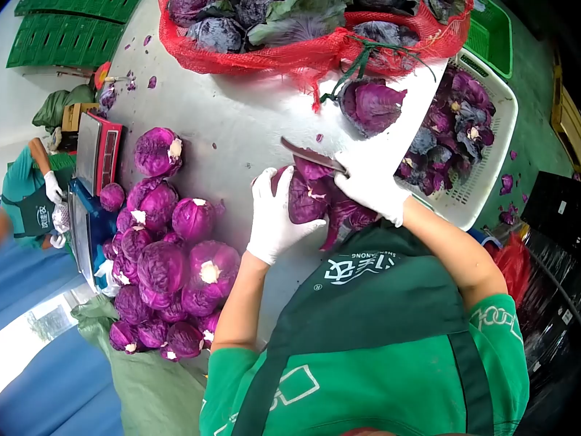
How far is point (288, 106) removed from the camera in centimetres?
42.0

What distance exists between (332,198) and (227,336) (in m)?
0.29

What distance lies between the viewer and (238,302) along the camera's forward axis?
1.101ft

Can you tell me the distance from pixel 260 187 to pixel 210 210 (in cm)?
19.7

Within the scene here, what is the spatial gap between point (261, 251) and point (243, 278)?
0.05 meters

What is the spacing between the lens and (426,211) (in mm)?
280

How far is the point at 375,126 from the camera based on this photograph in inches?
14.28

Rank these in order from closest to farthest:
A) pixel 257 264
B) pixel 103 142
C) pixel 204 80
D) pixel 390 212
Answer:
pixel 390 212, pixel 257 264, pixel 204 80, pixel 103 142

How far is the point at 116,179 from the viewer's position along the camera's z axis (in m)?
0.62

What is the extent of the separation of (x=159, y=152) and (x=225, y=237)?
26.1 centimetres

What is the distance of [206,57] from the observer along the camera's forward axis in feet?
0.96

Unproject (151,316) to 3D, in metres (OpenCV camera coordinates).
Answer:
(-0.393, 0.285, 0.504)

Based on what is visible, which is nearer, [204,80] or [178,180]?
[204,80]

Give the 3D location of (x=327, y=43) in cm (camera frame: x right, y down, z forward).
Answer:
(6.5, -27.7, 27.4)

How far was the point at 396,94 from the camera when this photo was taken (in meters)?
0.33

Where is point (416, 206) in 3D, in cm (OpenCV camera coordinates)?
(18.3, -1.7, 28.8)

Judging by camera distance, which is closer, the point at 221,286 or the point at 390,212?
the point at 390,212

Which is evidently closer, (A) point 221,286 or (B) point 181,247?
(A) point 221,286

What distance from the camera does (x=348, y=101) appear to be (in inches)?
14.07

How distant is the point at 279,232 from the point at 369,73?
350 millimetres

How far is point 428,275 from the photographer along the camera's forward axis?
224mm

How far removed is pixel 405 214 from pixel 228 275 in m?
0.37

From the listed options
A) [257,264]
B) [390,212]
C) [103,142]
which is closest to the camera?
[390,212]
